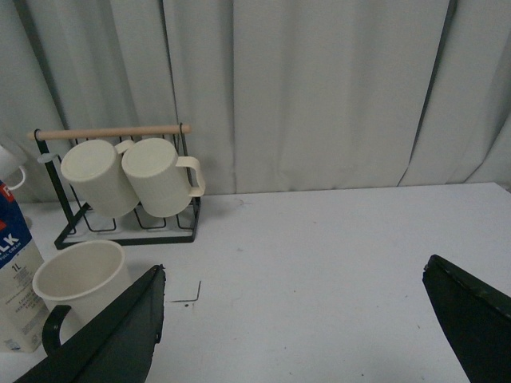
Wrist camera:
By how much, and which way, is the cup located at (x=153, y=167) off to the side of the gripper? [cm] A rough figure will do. Best guess: 14 cm left.
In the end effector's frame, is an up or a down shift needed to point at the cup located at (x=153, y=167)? Shift down.
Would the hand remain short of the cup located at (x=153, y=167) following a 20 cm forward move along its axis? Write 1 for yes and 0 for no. 1
